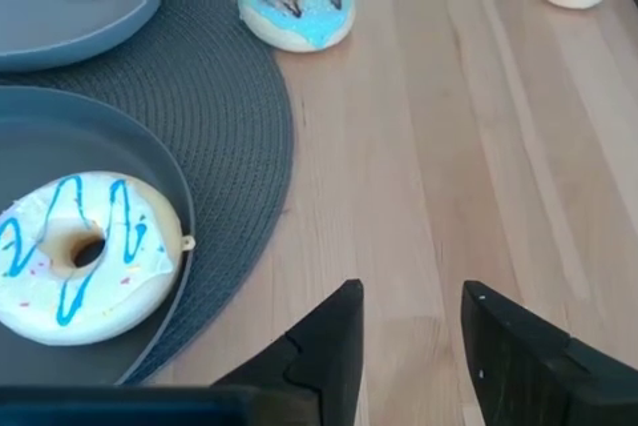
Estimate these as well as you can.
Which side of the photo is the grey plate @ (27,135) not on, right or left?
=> Right.
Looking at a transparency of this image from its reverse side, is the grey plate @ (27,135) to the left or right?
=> Right.
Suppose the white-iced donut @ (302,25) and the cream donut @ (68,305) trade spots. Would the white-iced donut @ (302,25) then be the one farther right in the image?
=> No.
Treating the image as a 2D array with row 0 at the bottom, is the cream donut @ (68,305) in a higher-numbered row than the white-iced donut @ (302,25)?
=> No.
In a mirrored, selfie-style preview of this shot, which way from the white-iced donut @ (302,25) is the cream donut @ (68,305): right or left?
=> Right.
